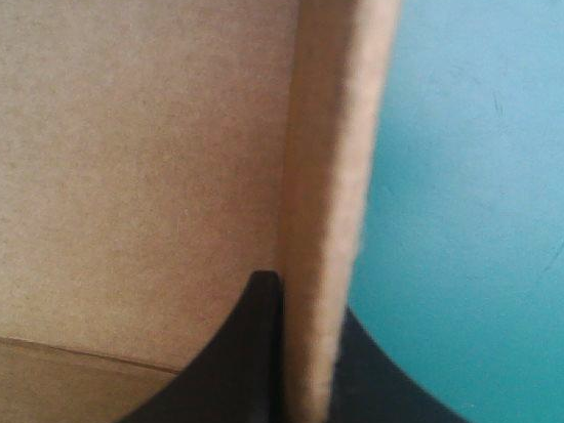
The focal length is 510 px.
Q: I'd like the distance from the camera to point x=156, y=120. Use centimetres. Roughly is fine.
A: Around 17cm.
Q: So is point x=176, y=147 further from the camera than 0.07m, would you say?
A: Yes.
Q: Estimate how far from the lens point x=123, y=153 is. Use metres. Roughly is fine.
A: Depth: 0.17m.
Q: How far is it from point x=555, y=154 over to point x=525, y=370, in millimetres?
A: Close to 85mm.
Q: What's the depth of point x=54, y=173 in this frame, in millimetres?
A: Somewhere near 175mm.
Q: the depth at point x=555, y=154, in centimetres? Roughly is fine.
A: About 17cm.
